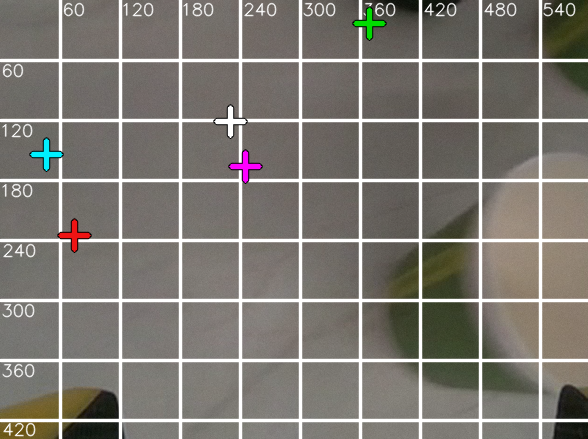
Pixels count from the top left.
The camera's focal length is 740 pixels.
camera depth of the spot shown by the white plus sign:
34.3 cm
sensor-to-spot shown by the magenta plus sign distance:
34.0 cm
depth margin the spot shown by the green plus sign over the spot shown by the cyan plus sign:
7.4 cm
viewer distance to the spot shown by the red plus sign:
30.7 cm
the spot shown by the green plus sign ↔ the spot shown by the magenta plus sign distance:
11.1 cm
